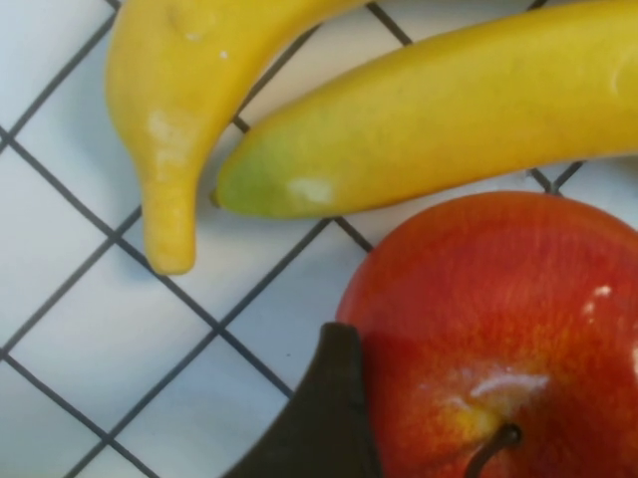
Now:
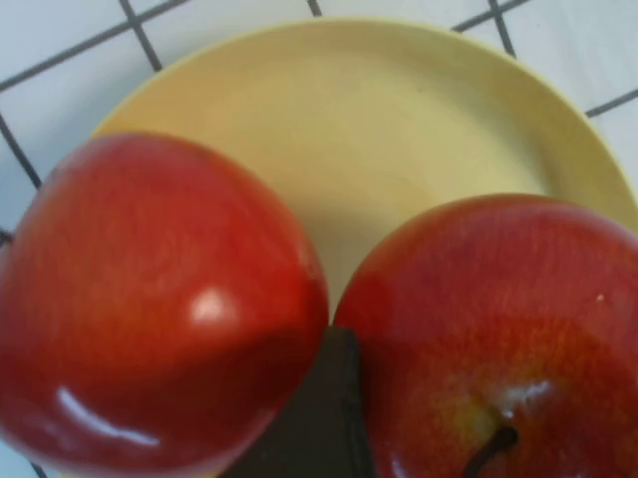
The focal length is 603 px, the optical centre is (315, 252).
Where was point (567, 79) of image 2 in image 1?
[196, 454]
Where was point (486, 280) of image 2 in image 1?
moved
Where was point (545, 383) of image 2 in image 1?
moved
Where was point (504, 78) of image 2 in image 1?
out of view
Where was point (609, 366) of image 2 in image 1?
moved
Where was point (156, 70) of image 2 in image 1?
out of view
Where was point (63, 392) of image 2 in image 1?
out of view
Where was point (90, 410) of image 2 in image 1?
out of view
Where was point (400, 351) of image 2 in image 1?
moved
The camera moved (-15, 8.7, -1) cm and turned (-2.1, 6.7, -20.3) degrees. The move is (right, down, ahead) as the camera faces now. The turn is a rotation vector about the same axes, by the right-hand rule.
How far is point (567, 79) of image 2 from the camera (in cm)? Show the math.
Match in image 1: (196, 454)
Lens distortion: small
With the camera's turn undone = (196, 454) rotated by (2.1, -6.7, 20.3) degrees = (62, 370)
Parallax in x = 62 - 567 = -505 px
Pixels from centre = 62 - 315 = -253 px
Depth = (focal length * move right - pixels from centre * move ahead) / parallax = (603 * (-15) - (-253) * (-1)) / (-505) = (-9045 - 253) / (-505) = -9298 / (-505) = 18.4 cm
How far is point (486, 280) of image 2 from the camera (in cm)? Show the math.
Match in image 1: it moved, so can't triangulate
Estimated depth ~ 9.5 cm
